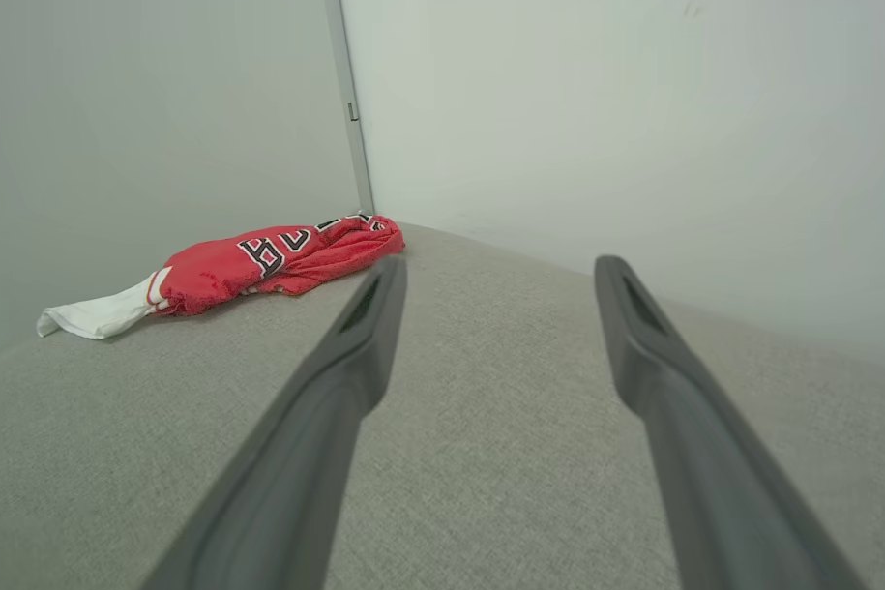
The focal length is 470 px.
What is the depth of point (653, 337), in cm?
8.1
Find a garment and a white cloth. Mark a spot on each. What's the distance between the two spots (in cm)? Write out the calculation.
Garment: pixel (283, 258), depth ~ 45.2 cm
White cloth: pixel (94, 318), depth ~ 42.8 cm
Offset across the image ~ 18.0 cm
Depth offset = 45.2 - 42.8 = 2.4 cm
Total distance = sqrt(offset across the image**2 + depth offset**2) = sqrt(18.0**2 + 2.4**2) = 18.2 cm
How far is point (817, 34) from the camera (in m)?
0.441
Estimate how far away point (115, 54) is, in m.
0.664
